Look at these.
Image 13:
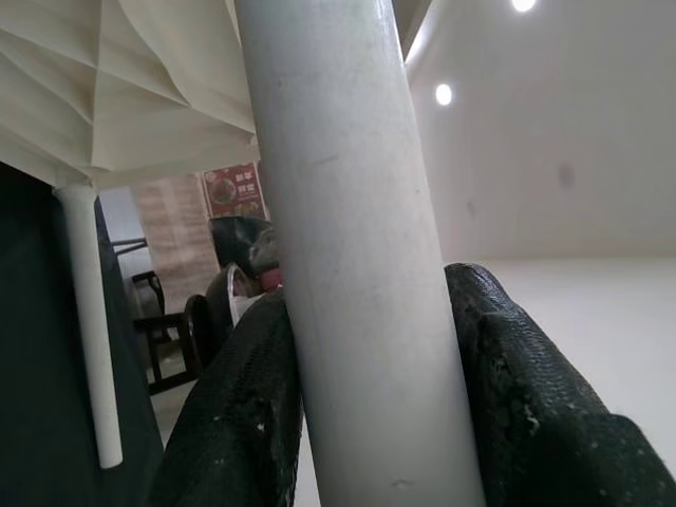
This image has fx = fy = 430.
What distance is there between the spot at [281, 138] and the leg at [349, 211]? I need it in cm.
1.8
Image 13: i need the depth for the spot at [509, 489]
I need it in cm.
5.9
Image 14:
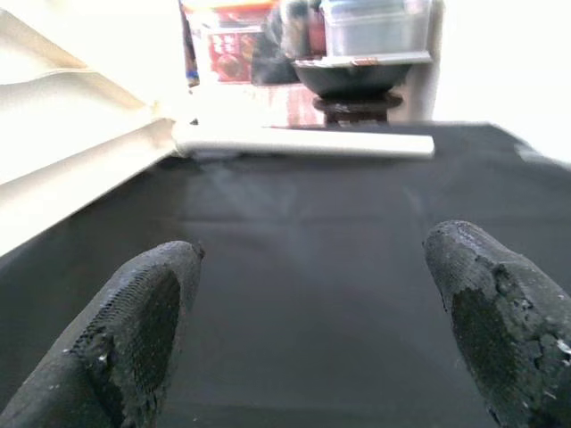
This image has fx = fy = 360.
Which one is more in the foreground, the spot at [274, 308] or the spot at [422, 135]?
spot at [274, 308]
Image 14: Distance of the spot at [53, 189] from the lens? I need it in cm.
36.6
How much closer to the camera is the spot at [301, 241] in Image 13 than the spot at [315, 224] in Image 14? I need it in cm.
31.4
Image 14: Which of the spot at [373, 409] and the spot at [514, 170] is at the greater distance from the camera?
spot at [514, 170]
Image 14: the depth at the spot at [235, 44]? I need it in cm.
128.8
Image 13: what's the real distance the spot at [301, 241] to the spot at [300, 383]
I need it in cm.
2.5
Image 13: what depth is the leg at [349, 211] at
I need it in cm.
6.9
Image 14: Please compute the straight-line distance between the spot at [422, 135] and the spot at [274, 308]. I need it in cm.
45.7
